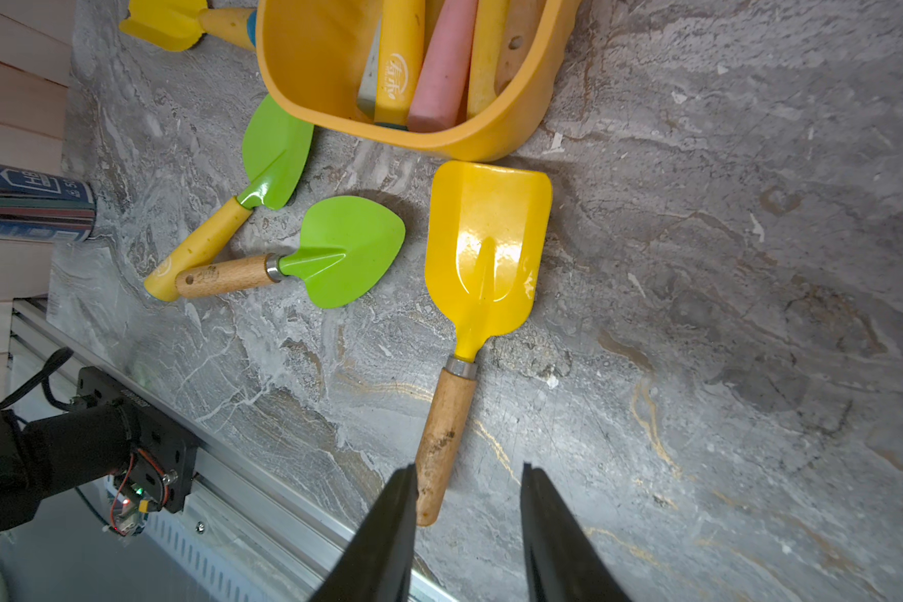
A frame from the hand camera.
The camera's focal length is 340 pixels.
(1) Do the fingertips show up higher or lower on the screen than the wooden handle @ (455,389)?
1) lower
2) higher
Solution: 1
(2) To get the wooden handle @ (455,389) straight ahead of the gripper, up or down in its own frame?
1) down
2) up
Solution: 1
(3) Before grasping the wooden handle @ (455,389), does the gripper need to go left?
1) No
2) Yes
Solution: 2
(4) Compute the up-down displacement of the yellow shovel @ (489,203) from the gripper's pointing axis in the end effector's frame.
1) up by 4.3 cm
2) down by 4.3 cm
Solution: 1
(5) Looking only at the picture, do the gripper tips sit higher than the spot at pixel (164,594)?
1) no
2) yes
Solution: 2
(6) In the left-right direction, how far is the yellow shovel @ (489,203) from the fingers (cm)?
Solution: Right by 0.8 cm.
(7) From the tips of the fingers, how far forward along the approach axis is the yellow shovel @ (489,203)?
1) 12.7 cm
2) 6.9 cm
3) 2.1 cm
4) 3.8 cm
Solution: 1
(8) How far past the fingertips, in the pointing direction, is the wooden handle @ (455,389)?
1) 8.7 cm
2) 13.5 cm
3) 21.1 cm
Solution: 1
